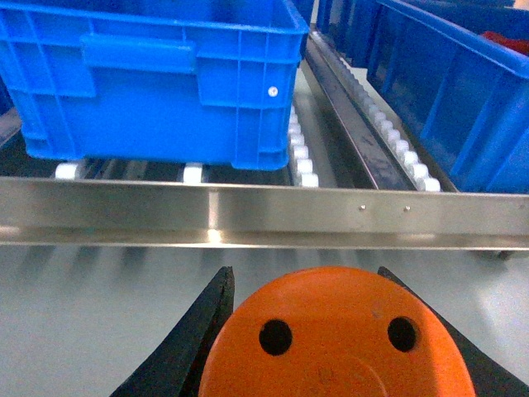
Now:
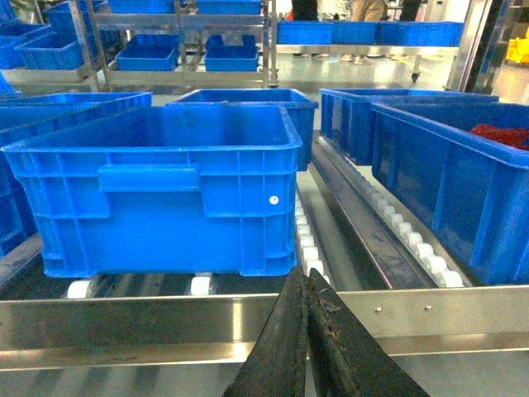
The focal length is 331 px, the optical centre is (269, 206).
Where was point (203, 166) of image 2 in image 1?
[200, 46]
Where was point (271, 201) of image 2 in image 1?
[270, 92]
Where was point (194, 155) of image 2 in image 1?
[191, 31]
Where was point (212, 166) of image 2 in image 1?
[209, 46]
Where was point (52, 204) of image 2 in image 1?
[28, 76]
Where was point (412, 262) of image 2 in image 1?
[396, 168]
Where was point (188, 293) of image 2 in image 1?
[181, 181]
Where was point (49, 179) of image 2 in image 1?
[21, 45]
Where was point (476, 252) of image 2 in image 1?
[459, 162]
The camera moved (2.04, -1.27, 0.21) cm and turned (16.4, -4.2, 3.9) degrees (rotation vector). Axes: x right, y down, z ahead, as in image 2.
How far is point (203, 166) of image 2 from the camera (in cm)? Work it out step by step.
Same point in image 1: (200, 46)
Lens distortion: small
Corrected for the turn = (200, 46) rotated by (-16.4, 4.2, -3.9) degrees = (223, 156)
Shift in x = 223 - 203 = 20 px
Pixels from centre = 223 - 269 = -46 px
Depth = (focal length * move right - pixels from centre * move ahead) / shift = (331 * 2.04 - (-46) * 0.21) / 20 = (675.24 - (-9.66)) / 20 = 684.9 / 20 = 34.2 cm
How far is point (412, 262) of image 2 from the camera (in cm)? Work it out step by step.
Same point in image 1: (396, 168)
Lens distortion: small
Corrected for the turn = (396, 168) rotated by (-16.4, 4.2, -3.9) degrees = (426, 254)
Shift in x = 426 - 412 = 14 px
Pixels from centre = 426 - 269 = 157 px
Depth = (focal length * move right - pixels from centre * move ahead) / shift = (331 * 2.04 - 157 * 0.21) / 14 = (675.24 - 32.97) / 14 = 642.27 / 14 = 45.9 cm
